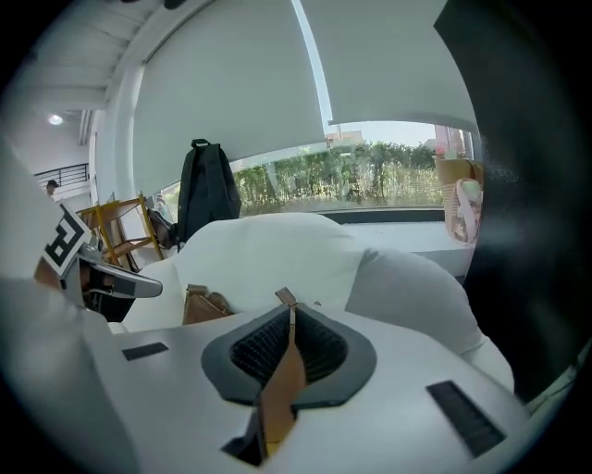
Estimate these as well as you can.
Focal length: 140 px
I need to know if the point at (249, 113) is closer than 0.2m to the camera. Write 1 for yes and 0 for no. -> 0
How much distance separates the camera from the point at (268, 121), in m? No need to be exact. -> About 0.51m.
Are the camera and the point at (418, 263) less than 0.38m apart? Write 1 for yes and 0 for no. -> 1
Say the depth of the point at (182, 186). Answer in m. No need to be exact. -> About 0.53m.
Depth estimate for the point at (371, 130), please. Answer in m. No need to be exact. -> About 0.46m.
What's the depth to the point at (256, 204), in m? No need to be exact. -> About 0.80m.
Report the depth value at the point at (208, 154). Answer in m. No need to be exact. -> About 0.52m.
